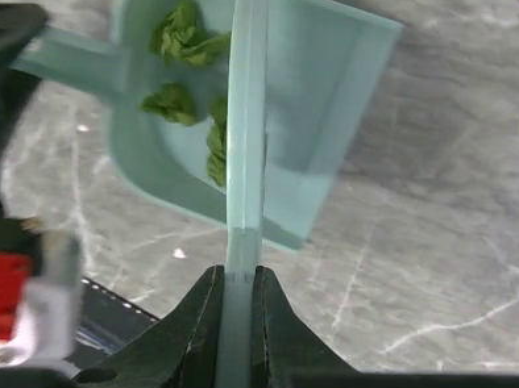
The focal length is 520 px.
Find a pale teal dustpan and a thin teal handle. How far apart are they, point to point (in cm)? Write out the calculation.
Pale teal dustpan: pixel (329, 50), depth ~ 25.2 cm
Thin teal handle: pixel (78, 61), depth ~ 26.3 cm
Difference in the image plane ~ 12.7 cm
Depth difference = 26.3 - 25.2 = 1.1 cm
Distance = sqrt(difference in the image plane**2 + depth difference**2) = sqrt(12.7**2 + 1.1**2) = 12.7 cm
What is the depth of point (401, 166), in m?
0.265
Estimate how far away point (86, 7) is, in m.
0.299
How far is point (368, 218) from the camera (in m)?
0.287
